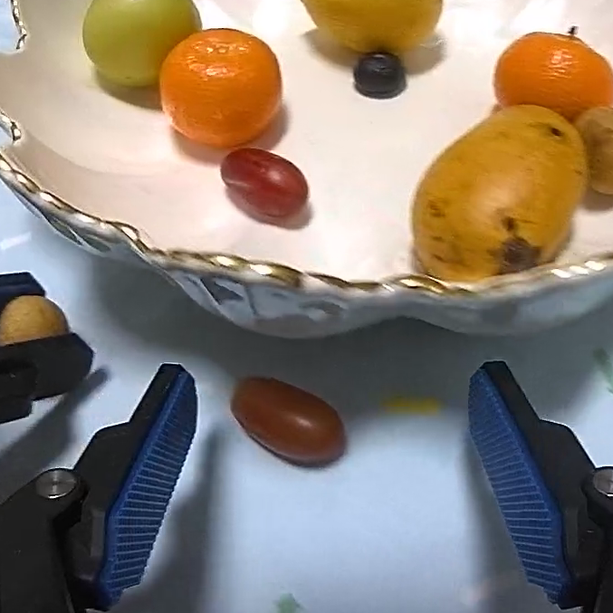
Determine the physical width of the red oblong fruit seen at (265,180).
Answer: roughly 1.9 centimetres
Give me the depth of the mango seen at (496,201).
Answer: roughly 13.1 centimetres
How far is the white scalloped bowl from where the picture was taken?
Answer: roughly 18.1 centimetres
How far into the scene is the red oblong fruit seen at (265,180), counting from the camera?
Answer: roughly 17.1 centimetres
